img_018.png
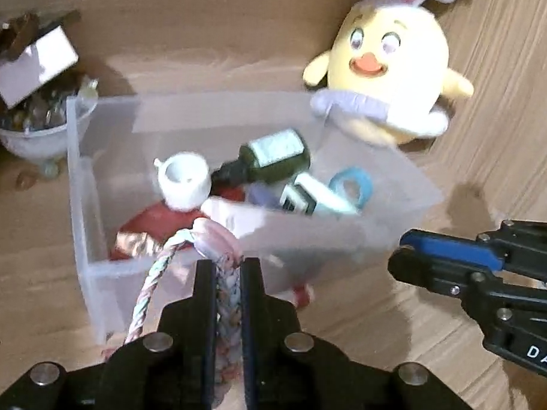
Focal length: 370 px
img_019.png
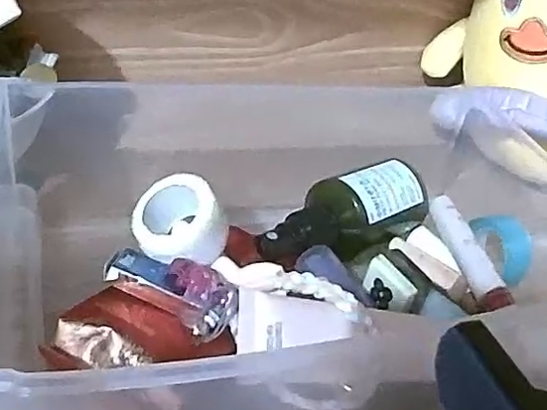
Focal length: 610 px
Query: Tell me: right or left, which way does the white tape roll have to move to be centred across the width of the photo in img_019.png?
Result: right
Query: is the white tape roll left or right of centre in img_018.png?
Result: left
